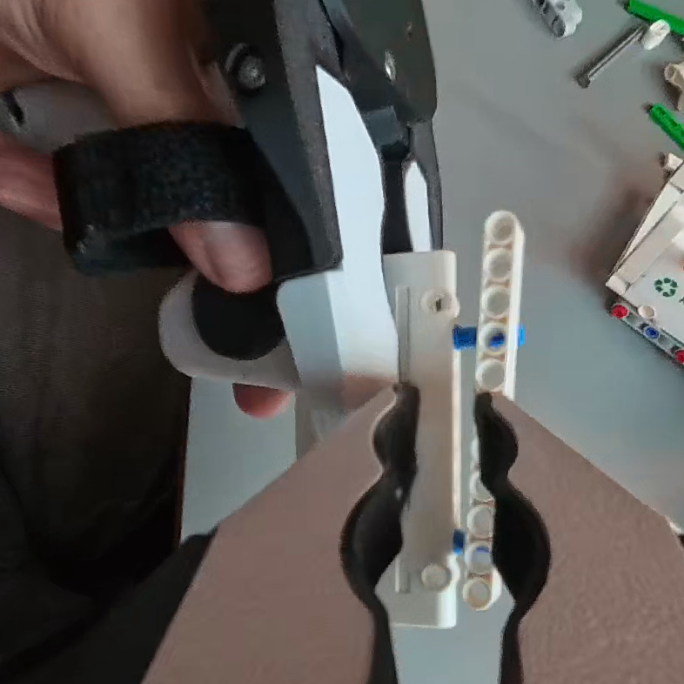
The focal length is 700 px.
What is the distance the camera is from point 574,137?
0.320 m

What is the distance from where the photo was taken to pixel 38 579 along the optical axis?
13.19 inches

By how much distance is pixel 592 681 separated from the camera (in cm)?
6.5

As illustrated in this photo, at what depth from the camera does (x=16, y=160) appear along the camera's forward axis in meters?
0.197

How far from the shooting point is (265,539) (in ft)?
0.307

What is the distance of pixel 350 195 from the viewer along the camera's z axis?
155 millimetres
